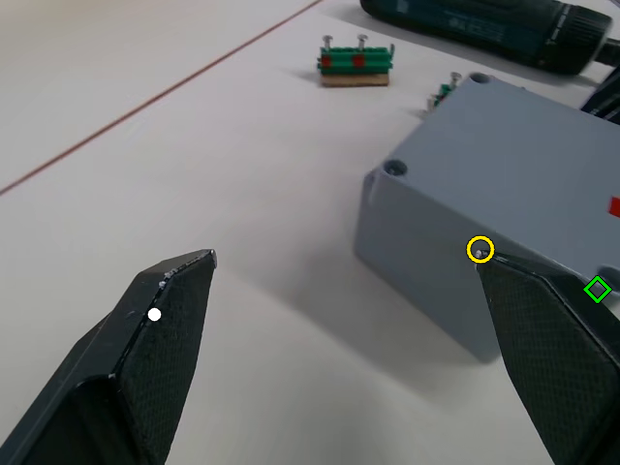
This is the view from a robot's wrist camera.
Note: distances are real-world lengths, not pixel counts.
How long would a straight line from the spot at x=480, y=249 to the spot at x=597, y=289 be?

Best guess: 0.029m.

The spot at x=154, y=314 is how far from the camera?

0.066m from the camera.

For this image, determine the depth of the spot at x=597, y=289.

Looks like 0.094m.

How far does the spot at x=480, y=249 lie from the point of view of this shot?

0.111m or so.

